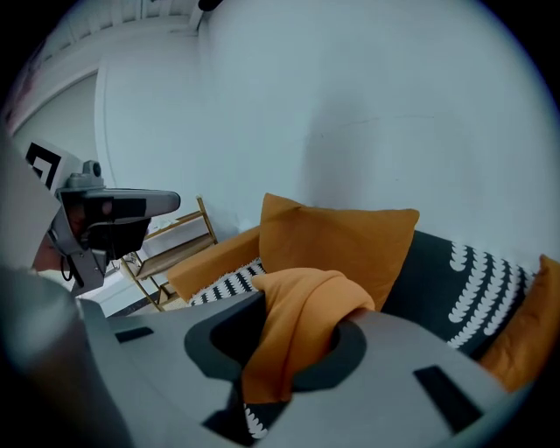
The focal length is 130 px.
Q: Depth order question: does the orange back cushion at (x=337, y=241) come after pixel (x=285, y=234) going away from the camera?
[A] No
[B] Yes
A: A
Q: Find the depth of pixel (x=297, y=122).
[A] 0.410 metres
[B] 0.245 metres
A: A
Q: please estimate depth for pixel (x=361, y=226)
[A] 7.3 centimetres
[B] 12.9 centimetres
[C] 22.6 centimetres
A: C
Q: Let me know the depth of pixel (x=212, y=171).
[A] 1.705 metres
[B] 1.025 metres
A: B
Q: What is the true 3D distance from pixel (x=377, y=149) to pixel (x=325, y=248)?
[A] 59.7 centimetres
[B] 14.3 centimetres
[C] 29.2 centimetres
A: C
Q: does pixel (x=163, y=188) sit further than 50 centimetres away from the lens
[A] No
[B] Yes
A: B
